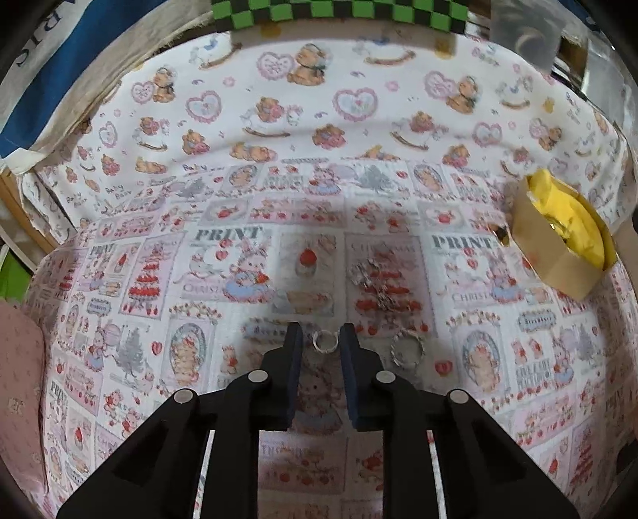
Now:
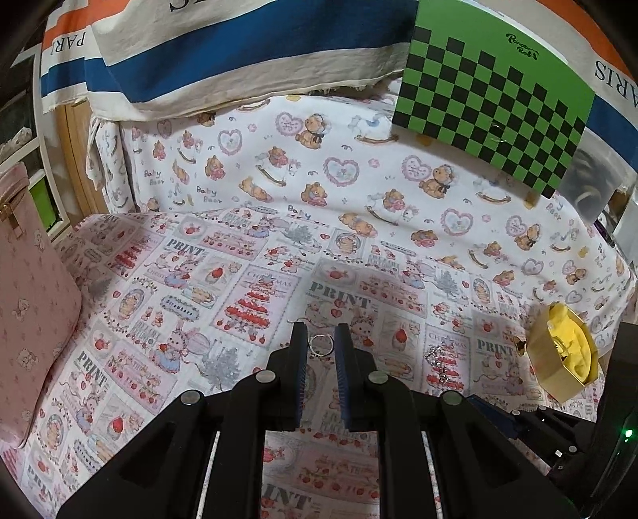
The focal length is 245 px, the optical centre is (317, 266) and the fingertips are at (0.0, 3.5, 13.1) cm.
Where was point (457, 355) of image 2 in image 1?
[402, 264]
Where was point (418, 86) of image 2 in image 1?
out of view
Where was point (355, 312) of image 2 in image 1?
[244, 246]
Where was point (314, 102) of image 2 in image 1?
[154, 59]
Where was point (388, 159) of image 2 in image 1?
[240, 70]
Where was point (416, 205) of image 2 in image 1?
[296, 102]
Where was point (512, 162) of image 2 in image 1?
[383, 4]
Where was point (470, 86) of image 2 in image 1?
out of view
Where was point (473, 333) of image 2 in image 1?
[424, 229]
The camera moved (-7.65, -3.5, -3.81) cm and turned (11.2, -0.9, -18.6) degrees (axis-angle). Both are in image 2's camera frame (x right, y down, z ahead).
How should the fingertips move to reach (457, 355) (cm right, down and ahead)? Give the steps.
In image 1: (402, 264)
Lens distortion: too large to triangulate
Depth ≈ 18.5 cm
Right of the camera ≈ 12.7 cm
Down from the camera ≈ 8.1 cm
From the fingertips = (right, down, depth) - fingertips = (12.7, 8.1, 18.5) - (0.0, 3.5, 13.1) = (12.7, 4.6, 5.4) cm
Would the fingertips close on that exact spot? no
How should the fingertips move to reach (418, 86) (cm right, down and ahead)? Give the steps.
In image 1: out of view, so can't triangulate
Depth ≈ 13.7 cm
Right of the camera ≈ 7.7 cm
Down from the camera ≈ -13.7 cm
From the fingertips = (right, down, depth) - fingertips = (7.7, -13.7, 13.7) - (0.0, 3.5, 13.1) = (7.7, -17.2, 0.6) cm
Would the fingertips close on that exact spot? no
